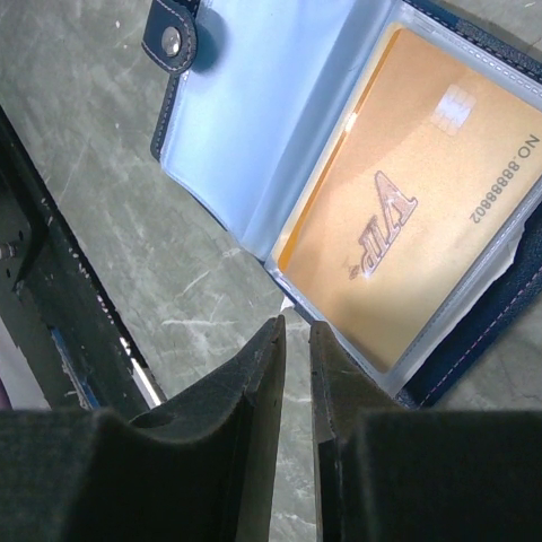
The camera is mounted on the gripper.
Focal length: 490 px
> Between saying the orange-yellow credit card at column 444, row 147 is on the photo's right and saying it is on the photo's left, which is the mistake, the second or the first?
the second
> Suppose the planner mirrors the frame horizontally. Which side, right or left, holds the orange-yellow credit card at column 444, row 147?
left
